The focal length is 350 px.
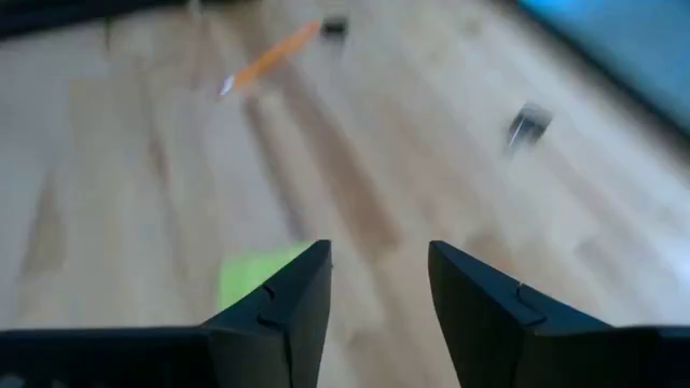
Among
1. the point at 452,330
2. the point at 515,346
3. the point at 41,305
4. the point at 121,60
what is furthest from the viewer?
the point at 121,60

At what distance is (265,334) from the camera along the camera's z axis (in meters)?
0.051

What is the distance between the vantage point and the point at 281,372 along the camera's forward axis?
5.6 centimetres

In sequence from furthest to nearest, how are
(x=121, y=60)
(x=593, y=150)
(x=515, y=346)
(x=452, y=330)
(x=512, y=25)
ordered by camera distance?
1. (x=512, y=25)
2. (x=121, y=60)
3. (x=593, y=150)
4. (x=452, y=330)
5. (x=515, y=346)

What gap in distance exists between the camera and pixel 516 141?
37.4cm

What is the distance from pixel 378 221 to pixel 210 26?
367mm

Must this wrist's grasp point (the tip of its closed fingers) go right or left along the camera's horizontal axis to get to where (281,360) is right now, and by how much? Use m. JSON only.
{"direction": "left", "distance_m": 0.022}

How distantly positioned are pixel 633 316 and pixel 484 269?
28.5 cm

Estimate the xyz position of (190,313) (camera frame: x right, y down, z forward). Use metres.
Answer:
(-0.125, 0.092, 0.271)

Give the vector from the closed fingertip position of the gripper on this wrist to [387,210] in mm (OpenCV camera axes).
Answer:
(22, -4, 215)

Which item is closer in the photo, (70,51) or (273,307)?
(273,307)

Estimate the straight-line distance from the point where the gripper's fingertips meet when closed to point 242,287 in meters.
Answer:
0.208

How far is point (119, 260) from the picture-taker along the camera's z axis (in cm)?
29.2

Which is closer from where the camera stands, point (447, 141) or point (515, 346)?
point (515, 346)

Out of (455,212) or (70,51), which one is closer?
(455,212)

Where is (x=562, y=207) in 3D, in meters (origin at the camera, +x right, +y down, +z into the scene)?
(0.199, 0.012, 0.331)

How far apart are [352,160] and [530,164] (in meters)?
0.183

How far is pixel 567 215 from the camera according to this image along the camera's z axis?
1.071ft

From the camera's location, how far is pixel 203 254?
297 millimetres

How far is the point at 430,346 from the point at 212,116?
1.034ft

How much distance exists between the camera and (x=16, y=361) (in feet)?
0.117

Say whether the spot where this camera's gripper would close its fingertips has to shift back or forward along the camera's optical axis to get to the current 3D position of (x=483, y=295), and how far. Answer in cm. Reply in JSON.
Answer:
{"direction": "back", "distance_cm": 3.8}

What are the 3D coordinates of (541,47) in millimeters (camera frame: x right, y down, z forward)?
(252, -196, 463)

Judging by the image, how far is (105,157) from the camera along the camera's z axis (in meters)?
0.350

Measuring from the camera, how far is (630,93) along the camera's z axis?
41.8 cm

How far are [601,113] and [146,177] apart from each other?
49.6cm
